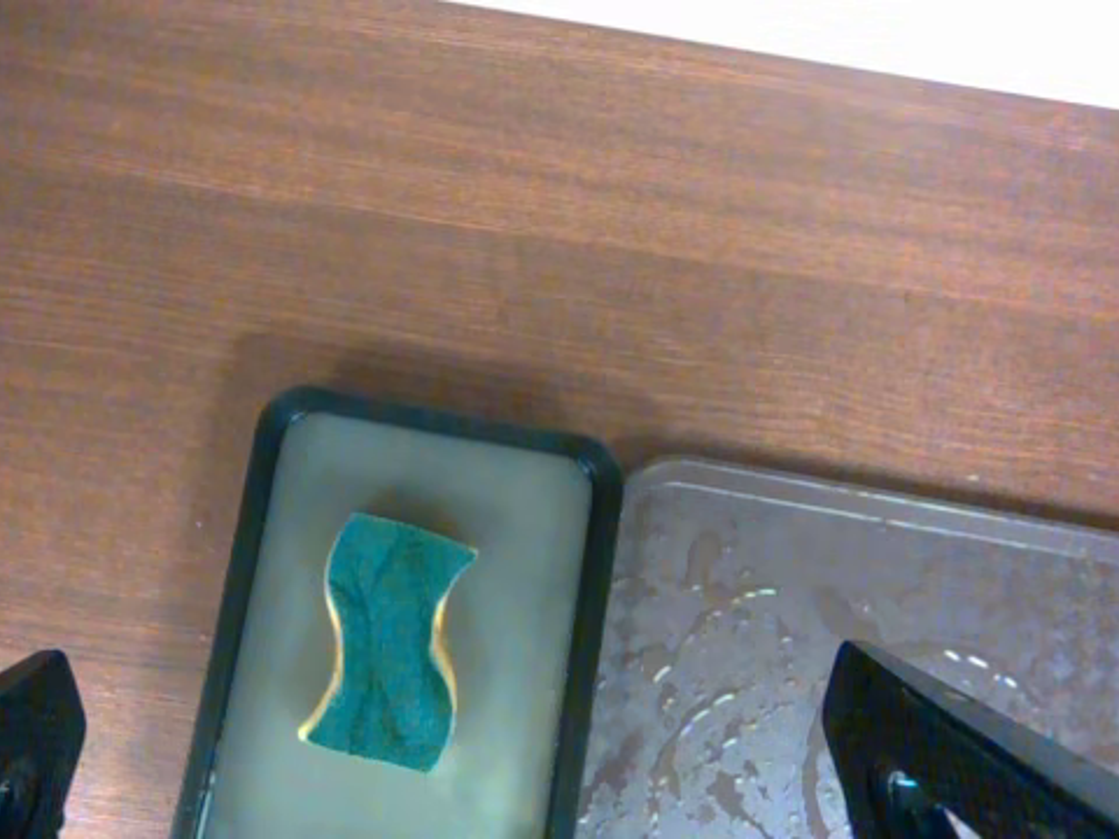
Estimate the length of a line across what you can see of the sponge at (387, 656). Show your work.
True span ≈ 11.4 cm
Endpoints: (371, 757), (410, 525)
Apparent span = sqrt((410 - 371)^2 + (757 - 525)^2) = 235 px
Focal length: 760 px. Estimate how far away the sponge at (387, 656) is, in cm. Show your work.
Distance = focal length * true span / apparent span = 760 * 11.4 / 235 = 36.9 cm
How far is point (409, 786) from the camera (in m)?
0.390
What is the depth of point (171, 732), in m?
0.390
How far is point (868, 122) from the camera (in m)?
0.493
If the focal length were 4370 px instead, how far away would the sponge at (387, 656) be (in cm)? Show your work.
Distance = focal length * true span / apparent span = 4370 * 11.4 / 235 = 212.0 cm
